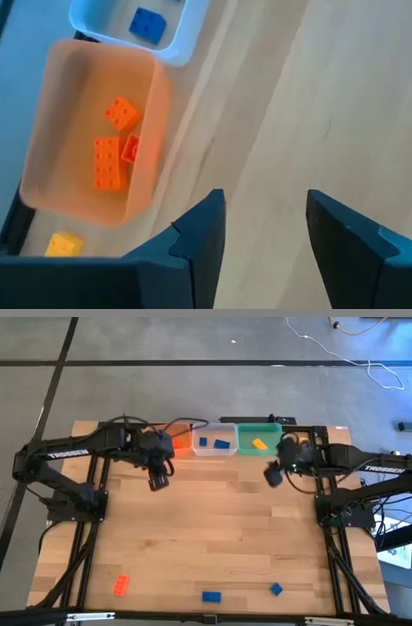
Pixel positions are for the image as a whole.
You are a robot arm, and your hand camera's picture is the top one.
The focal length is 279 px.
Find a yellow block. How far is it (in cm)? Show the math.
Position in the image: (63, 245)
Edge pixels: (49, 243), (83, 243)
Span in the image = 83 − 49 = 34 px
True span ≈ 4.2 cm
Depth = focal length × true span / span in the image = 279 × 4.2 / 34 = 34.5 cm
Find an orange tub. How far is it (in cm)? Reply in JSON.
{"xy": [91, 129], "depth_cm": 36.6}
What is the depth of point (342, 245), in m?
0.073
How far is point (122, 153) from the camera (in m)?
0.338
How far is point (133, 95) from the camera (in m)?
0.357
